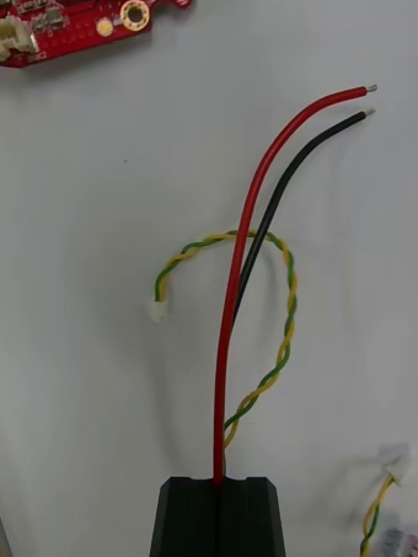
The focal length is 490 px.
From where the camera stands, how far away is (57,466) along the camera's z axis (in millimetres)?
143

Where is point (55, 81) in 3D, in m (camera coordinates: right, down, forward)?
(-0.035, -0.045, 0.110)

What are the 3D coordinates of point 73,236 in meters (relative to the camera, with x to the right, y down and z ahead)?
(-0.034, -0.010, 0.121)

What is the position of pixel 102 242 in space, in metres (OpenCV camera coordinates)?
(-0.026, -0.009, 0.121)

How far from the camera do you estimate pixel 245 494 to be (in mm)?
101

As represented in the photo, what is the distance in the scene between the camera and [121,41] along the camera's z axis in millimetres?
106

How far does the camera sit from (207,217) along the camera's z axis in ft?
0.389

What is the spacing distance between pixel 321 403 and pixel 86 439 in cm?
6.7

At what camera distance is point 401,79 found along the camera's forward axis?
0.351 feet

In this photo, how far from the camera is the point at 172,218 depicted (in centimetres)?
11.9

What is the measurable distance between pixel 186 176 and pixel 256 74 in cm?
2.8

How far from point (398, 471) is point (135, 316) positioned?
0.287 ft

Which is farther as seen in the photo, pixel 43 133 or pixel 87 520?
pixel 87 520

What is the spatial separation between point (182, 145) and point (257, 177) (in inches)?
0.76

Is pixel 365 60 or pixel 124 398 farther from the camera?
pixel 124 398

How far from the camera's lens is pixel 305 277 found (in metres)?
0.122

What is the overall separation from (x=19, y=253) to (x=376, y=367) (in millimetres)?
98

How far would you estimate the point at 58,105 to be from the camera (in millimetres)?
111

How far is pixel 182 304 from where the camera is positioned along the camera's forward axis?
0.126 m

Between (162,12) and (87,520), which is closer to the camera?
(162,12)

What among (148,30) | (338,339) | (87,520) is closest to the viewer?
(148,30)

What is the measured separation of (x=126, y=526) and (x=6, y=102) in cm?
12.3

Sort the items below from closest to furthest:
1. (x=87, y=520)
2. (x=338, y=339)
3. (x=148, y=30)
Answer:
(x=148, y=30), (x=338, y=339), (x=87, y=520)
